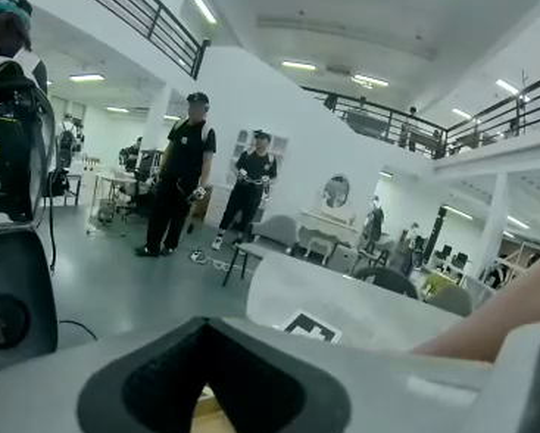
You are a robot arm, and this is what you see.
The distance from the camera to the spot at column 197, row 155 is 77.0 in.
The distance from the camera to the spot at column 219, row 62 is 151.8 in.
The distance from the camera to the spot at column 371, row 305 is 32.2 in.
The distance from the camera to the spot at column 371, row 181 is 154.0 in.
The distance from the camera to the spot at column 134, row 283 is 56.9 in.
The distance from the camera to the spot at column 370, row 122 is 204.2 in.
